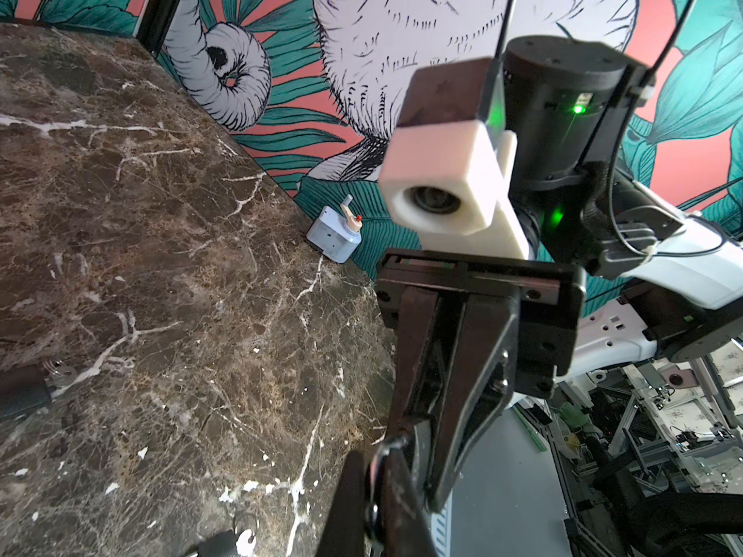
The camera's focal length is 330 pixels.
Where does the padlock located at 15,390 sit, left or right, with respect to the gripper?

left

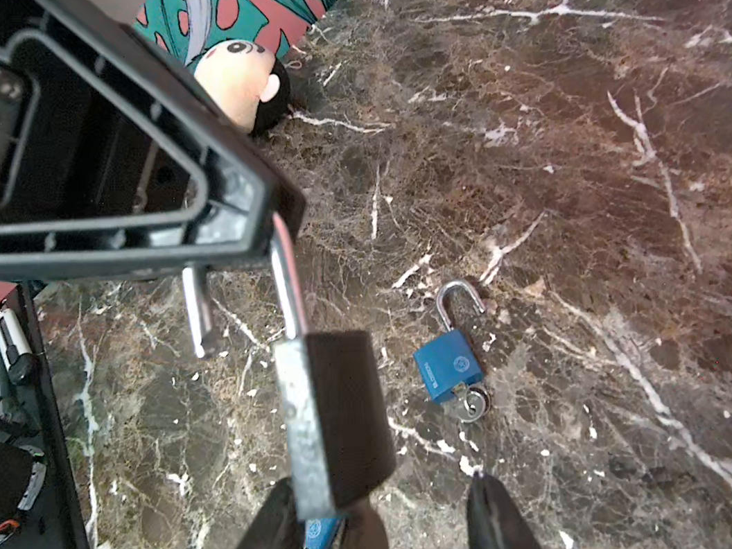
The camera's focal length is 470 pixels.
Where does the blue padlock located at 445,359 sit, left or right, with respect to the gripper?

right

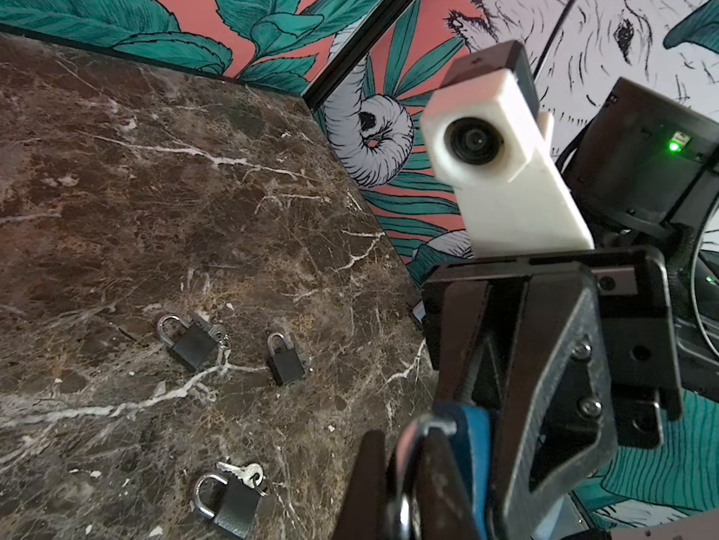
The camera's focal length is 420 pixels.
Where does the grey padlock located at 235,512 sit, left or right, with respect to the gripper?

left

